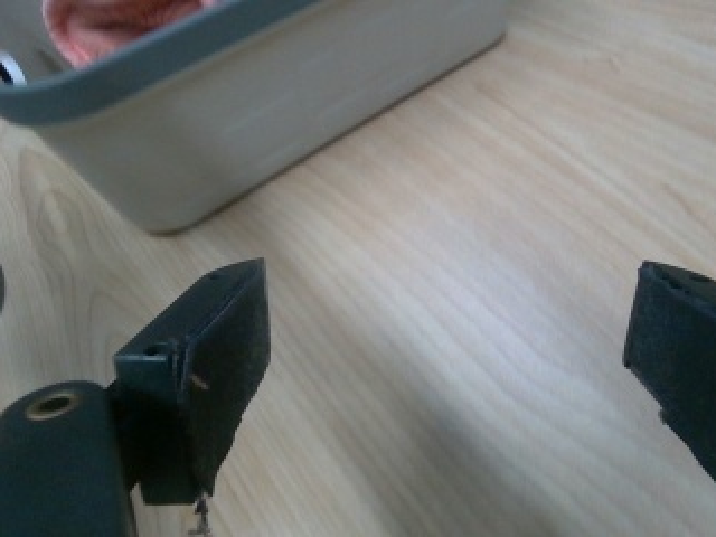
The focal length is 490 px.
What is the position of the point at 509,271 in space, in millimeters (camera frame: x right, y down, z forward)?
(61, 1, 192)

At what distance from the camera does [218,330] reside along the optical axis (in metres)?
0.069

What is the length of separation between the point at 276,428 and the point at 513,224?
126 millimetres

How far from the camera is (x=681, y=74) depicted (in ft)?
0.782

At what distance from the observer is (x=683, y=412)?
0.245 feet

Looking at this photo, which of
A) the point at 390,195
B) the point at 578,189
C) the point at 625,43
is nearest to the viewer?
the point at 578,189

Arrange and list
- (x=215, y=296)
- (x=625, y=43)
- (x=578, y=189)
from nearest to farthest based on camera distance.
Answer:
(x=215, y=296)
(x=578, y=189)
(x=625, y=43)

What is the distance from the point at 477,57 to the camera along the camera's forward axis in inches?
11.16

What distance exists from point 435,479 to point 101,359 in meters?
0.147

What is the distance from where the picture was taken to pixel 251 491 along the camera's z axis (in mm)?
166

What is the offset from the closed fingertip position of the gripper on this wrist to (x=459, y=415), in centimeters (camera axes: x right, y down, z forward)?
(1.6, 4.4, 5.3)

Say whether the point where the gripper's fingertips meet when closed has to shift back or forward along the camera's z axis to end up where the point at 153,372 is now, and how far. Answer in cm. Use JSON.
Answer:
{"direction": "back", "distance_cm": 5.3}

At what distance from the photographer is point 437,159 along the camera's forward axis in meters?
0.239

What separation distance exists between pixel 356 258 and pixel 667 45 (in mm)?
213

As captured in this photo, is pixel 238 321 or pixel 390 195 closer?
pixel 238 321

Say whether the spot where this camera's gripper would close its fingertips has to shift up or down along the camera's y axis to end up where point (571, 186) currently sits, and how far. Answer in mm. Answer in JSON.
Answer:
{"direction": "up", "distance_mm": 43}

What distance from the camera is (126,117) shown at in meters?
0.193

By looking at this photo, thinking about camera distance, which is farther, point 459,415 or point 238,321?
point 459,415

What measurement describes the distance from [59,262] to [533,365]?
0.230 metres

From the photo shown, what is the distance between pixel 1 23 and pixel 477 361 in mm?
316

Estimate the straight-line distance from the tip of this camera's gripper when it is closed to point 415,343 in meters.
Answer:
0.076

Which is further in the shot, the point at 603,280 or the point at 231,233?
the point at 231,233

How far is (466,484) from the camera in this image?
0.151 m

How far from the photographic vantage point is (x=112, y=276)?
9.47 inches

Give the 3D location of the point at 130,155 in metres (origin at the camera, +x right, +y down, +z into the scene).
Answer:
(-0.092, -0.046, 0.207)

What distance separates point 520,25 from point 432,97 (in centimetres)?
8.5

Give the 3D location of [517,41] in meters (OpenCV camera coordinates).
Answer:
(0.097, -0.137, 0.285)
